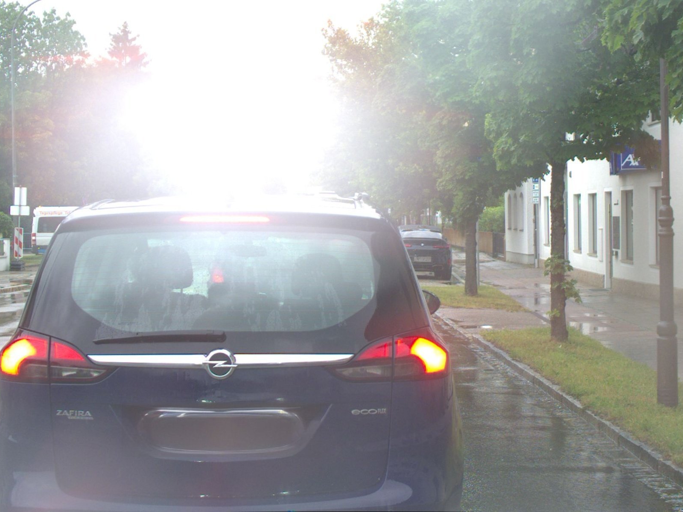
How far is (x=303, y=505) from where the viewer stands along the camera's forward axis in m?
4.99

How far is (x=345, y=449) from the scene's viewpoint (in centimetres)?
505

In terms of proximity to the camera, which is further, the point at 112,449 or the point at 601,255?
the point at 601,255

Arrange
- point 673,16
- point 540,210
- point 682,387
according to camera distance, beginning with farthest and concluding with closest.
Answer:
point 540,210
point 682,387
point 673,16

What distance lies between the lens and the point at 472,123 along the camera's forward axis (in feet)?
108

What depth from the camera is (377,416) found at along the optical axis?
5040mm

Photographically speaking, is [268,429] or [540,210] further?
[540,210]

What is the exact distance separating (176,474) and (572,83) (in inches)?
511

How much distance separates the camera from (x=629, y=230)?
3439 cm

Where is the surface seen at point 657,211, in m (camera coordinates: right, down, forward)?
(6.60, -0.93, 30.58)

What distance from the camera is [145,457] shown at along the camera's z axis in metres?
5.02

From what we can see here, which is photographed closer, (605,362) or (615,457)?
(615,457)

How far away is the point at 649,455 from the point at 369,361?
509 centimetres

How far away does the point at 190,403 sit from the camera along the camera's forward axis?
500 centimetres

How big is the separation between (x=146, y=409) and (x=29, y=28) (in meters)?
54.8

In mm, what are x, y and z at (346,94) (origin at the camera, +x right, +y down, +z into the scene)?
(198, -6213, 56643)

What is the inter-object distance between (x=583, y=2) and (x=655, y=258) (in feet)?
52.6

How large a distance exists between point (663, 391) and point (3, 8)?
4937cm

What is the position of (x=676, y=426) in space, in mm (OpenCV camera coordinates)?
(2386, 1202, 10406)

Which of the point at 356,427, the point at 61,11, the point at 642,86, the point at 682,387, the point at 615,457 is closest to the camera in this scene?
the point at 356,427

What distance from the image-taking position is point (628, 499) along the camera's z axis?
8.52m

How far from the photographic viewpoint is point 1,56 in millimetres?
60771

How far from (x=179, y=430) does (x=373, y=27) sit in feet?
172
